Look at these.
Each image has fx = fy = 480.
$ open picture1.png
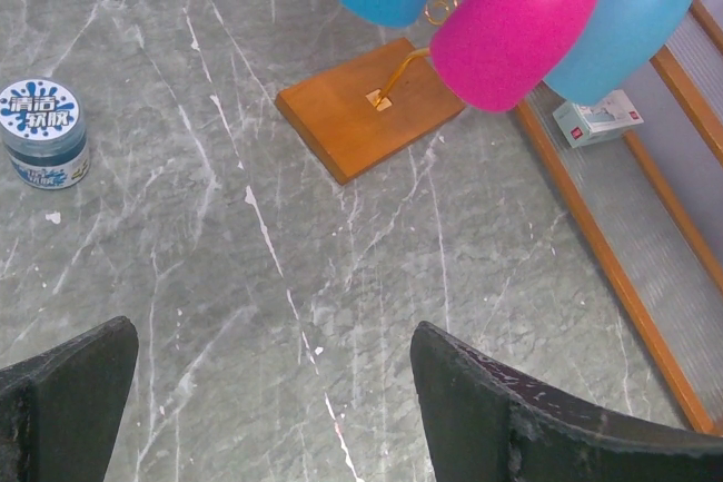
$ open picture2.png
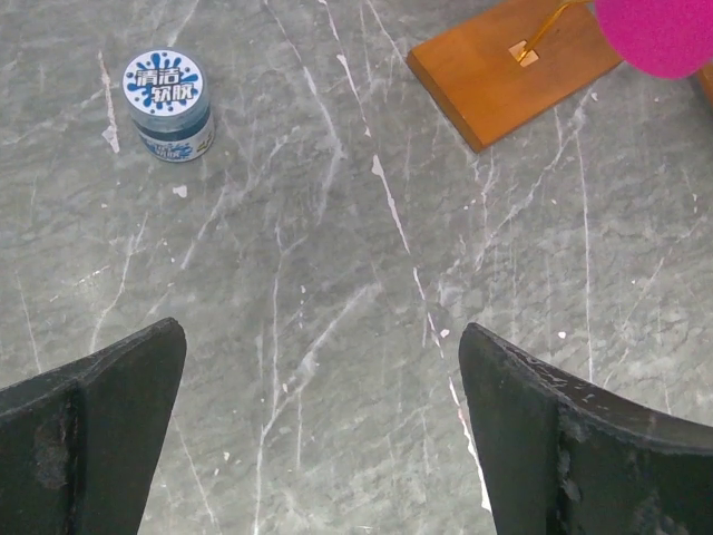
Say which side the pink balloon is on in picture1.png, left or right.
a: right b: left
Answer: a: right
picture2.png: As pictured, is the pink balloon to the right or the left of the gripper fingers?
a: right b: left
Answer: a: right
